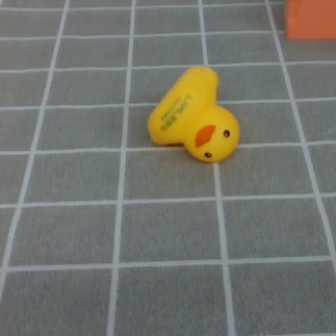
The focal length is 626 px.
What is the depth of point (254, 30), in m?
0.436
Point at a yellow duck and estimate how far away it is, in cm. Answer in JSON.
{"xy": [193, 114], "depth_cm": 31.4}
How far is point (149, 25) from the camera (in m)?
0.445
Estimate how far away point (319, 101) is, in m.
0.374
